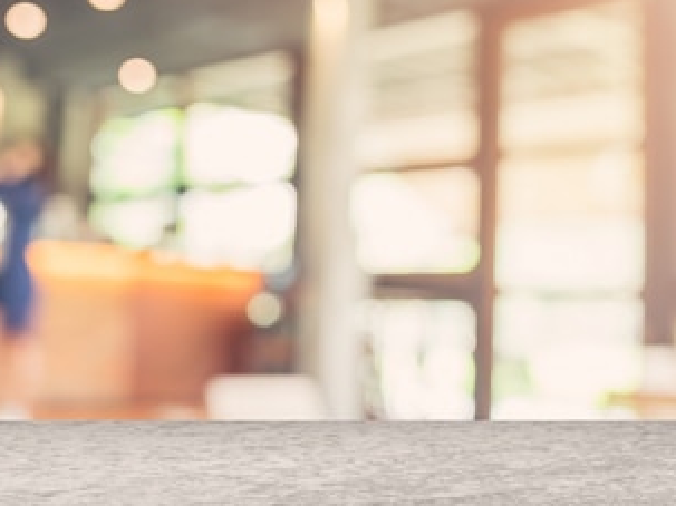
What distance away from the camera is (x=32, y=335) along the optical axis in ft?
19.4

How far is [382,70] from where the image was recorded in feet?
32.3

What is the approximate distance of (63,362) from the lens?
7.65m

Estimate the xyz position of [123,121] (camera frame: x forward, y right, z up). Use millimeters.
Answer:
(11855, -2199, 1354)

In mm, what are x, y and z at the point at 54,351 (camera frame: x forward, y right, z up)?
(7574, -1859, -648)

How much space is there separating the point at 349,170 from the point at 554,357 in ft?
6.15

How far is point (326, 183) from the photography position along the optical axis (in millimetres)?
7120

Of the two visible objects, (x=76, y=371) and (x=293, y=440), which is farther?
(x=76, y=371)

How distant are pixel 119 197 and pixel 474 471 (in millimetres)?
10857

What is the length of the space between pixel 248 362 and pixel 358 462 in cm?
742

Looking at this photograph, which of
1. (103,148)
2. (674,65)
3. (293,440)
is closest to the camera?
(293,440)

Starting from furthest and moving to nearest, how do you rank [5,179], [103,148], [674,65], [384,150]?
[103,148], [384,150], [674,65], [5,179]

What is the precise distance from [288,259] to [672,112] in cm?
354

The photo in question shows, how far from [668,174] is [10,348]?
406cm

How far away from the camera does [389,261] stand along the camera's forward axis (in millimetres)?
8705

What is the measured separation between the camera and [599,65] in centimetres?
828

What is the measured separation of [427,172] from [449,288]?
92cm

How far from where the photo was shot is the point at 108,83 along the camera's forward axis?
1152 centimetres

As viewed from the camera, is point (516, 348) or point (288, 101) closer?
point (516, 348)

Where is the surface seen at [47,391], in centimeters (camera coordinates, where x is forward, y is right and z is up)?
(757, -190, -91)

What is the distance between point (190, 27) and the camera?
369 inches

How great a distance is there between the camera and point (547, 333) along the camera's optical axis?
781 centimetres
